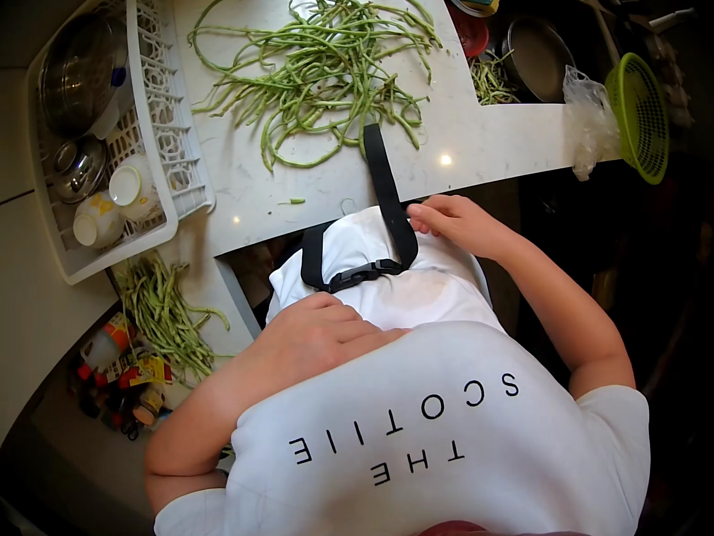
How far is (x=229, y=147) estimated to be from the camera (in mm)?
412

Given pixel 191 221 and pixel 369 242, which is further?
pixel 191 221

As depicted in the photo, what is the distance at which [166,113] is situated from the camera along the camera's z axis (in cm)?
34.0

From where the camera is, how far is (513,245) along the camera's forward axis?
0.951 ft

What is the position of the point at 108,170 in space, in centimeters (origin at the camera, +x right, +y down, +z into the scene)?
(-48.3, -18.8, 35.4)

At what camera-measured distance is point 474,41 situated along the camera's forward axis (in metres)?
0.506

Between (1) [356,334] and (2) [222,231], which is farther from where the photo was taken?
(2) [222,231]

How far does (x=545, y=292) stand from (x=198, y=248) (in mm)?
574

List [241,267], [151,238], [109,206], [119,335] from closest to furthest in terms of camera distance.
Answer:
[151,238] < [109,206] < [119,335] < [241,267]

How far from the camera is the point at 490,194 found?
1181mm

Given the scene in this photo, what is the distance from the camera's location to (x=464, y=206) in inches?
12.22

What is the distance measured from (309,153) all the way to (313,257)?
0.617ft

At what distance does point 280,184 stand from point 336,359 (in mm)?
350

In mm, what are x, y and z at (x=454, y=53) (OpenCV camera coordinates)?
(182, -383, 370)

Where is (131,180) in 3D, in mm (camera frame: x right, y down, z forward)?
(-325, -126, 291)

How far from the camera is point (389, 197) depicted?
1.267 feet

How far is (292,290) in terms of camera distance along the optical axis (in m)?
0.370

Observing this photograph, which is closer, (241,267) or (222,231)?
(222,231)

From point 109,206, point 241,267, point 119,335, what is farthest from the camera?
point 241,267

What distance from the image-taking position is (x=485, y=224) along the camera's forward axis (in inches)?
11.66

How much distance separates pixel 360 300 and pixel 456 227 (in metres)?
0.136

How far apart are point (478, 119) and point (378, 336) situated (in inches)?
17.01

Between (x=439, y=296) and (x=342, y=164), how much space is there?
11.11 inches
